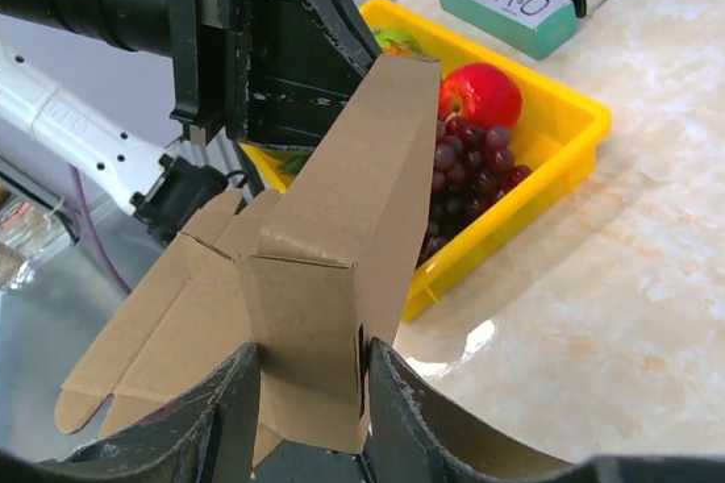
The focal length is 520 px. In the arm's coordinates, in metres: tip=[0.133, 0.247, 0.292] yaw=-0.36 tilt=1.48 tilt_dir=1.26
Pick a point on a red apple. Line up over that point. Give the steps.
Red apple: pixel (479, 94)
Going straight down, the gripper lands at: (314, 351)
Gap right in the image ≈ 0.058 m
Gap up in the image ≈ 0.316 m
Image right, in the arm's axes = (cos(yaw), sin(yaw)) = (cos(-0.36), sin(-0.36)) = (0.936, -0.352)
Image up, in the arm's axes = (-sin(yaw), cos(yaw)) = (0.352, 0.936)
Move = gap right × image right + gap up × image up = 0.058 × (0.936, -0.352) + 0.316 × (0.352, 0.936) = (0.166, 0.275) m
Target = tip + move = (0.133, 0.247) + (0.166, 0.275) = (0.299, 0.522) m
Distance to move = √(0.166² + 0.275²) = 0.321 m
Lined up already (within 0.02 m)? 0.321 ≥ 0.02, so no
